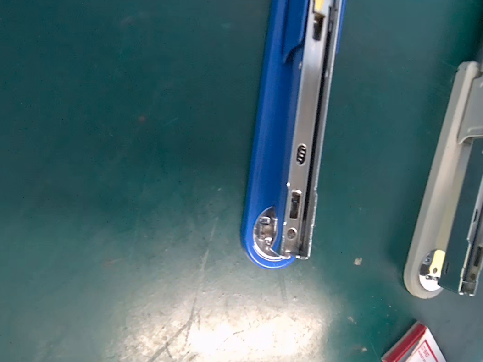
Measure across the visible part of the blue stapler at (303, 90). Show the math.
Actual size: about 3.6 cm
Edges: (260, 84), (329, 94)
Size in pixels = sqrt((329 - 260)^2 + (94 - 84)^2) = 70 px
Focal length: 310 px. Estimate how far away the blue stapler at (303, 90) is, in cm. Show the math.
Depth = focal length * actual size / size in pixels = 310 * 3.6 / 70 = 15.9 cm
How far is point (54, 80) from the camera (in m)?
0.13
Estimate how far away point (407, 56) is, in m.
0.19
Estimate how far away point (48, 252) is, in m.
0.14
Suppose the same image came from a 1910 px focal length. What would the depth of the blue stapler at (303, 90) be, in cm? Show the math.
Depth = focal length * actual size / size in pixels = 1910 * 3.6 / 70 = 98.2 cm
